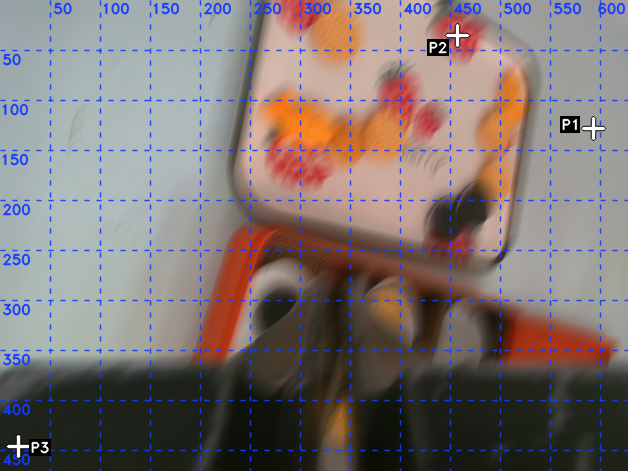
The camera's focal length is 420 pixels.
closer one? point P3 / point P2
Point P3, I think.
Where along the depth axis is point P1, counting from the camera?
It's roughly 60.0cm from the lens.
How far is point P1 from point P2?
Just about 30.4cm.
